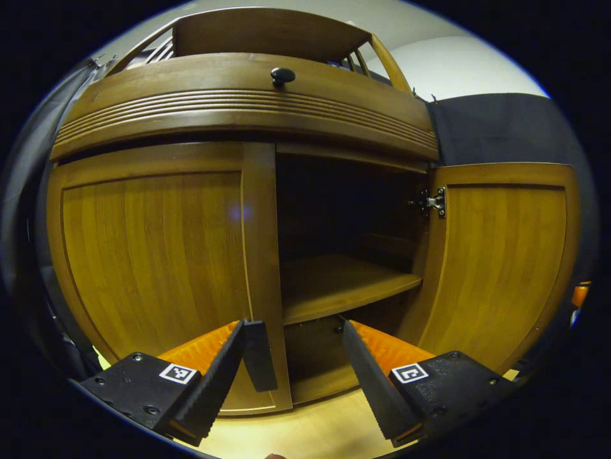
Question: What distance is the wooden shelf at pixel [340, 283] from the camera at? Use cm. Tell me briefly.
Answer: The estimated depth of the wooden shelf at pixel [340, 283] from the camera is 31.0 cm.

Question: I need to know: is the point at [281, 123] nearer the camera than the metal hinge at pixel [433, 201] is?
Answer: Yes

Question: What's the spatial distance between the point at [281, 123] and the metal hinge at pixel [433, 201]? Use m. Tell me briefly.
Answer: The point at [281, 123] and the metal hinge at pixel [433, 201] are 0.246 m apart.

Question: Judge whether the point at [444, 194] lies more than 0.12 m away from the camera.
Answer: Yes

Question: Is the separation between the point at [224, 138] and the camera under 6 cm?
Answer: No

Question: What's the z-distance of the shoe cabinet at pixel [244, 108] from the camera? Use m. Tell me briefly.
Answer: Looking through the camera, the shoe cabinet at pixel [244, 108] is about 0.148 m away.

